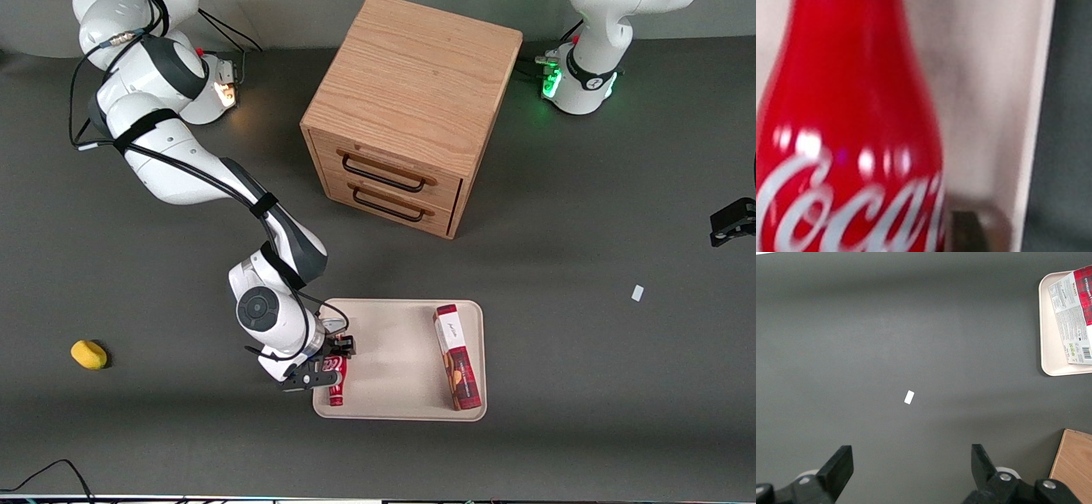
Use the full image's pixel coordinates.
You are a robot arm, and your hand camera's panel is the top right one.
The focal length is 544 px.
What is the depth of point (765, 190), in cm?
12.9
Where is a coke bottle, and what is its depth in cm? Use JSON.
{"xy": [848, 161], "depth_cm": 12.3}
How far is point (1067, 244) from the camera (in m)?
0.168
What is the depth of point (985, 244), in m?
0.126
